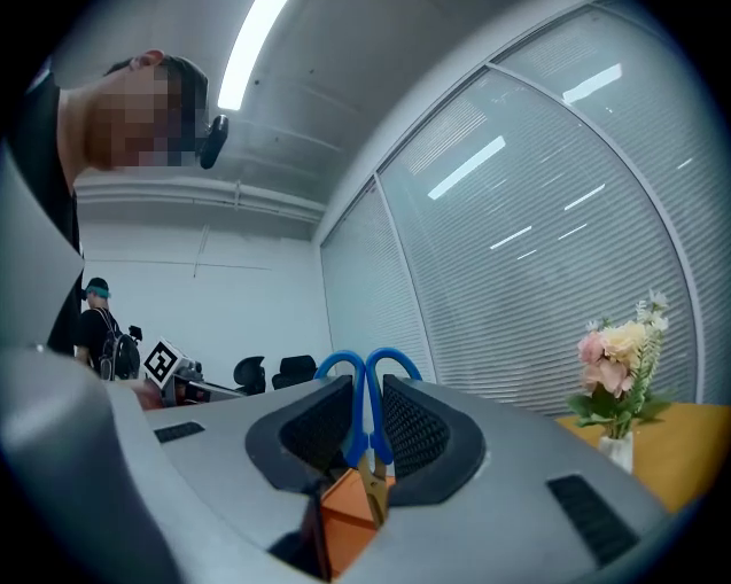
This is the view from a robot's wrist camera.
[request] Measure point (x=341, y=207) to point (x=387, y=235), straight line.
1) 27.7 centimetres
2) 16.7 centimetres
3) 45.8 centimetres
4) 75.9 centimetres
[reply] 4) 75.9 centimetres
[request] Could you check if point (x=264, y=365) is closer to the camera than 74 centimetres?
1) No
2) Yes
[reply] 1) No
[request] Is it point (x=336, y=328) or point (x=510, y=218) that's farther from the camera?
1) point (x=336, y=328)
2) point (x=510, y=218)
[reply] 1) point (x=336, y=328)
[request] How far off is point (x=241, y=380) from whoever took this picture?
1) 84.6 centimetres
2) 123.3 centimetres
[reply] 1) 84.6 centimetres
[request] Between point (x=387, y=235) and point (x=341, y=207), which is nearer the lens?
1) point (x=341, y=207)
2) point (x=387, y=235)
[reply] 2) point (x=387, y=235)
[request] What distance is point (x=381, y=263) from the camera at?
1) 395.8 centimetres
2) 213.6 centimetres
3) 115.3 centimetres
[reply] 3) 115.3 centimetres
